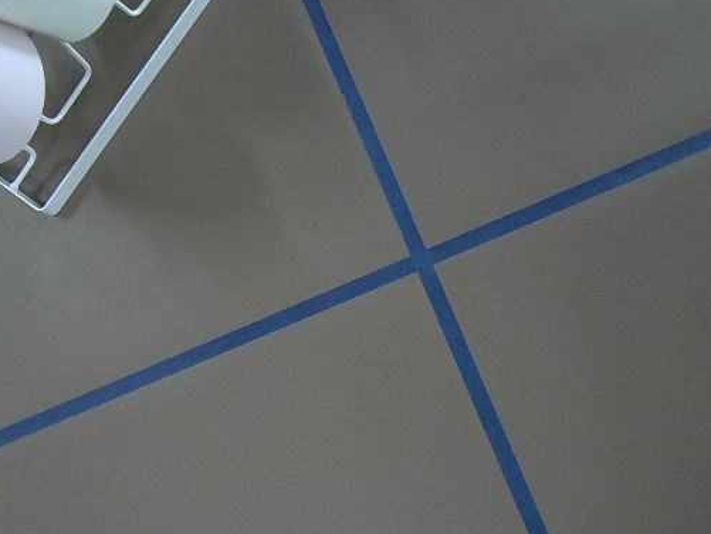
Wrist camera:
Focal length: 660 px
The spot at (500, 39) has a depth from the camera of 398 mm.
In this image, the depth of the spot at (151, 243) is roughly 414 mm.
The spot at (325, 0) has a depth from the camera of 416 mm.
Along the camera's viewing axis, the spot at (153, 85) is 426 mm out.
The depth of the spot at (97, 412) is 406 mm.
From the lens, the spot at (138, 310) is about 410 mm away.
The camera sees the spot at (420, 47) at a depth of 404 mm.
